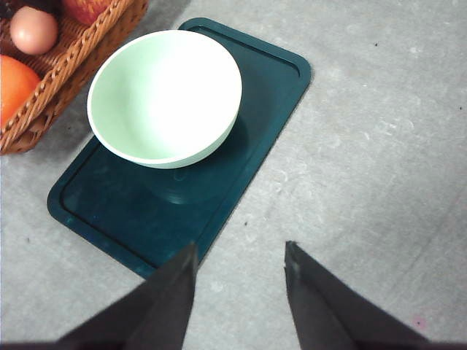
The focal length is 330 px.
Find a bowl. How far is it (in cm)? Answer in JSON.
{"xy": [164, 96], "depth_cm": 33.9}
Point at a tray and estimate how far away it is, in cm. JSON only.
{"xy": [140, 213], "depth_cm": 30.9}
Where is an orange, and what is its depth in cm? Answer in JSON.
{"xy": [20, 80], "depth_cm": 31.1}
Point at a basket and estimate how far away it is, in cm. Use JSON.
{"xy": [66, 68], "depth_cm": 30.6}
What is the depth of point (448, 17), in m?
0.36
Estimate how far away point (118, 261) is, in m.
0.29
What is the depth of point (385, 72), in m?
0.34
